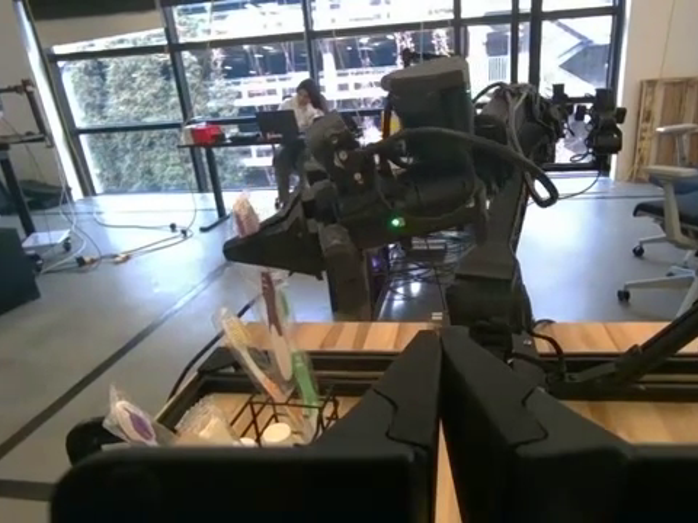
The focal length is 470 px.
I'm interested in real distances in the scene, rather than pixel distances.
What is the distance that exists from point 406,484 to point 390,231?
33.7 centimetres

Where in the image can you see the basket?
(265, 422)

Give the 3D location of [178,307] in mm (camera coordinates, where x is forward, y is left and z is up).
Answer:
(2954, 1020, -278)

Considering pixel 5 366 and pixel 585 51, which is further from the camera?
pixel 585 51

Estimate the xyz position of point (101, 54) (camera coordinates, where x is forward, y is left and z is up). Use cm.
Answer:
(461.2, 228.2, 192.1)

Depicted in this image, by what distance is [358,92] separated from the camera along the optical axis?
4162 millimetres

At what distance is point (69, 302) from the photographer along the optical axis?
319.7cm

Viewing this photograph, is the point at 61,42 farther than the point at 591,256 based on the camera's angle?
Yes

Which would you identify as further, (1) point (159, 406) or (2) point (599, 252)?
(2) point (599, 252)

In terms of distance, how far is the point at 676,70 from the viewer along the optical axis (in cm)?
354.1

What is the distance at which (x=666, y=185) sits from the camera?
2042 millimetres

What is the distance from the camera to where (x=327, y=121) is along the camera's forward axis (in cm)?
35.1

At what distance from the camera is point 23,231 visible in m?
4.113

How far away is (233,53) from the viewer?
14.116ft

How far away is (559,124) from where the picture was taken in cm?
59.0

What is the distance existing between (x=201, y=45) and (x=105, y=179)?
1.749m

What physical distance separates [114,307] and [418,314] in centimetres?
195.2

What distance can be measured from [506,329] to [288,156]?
360.8cm
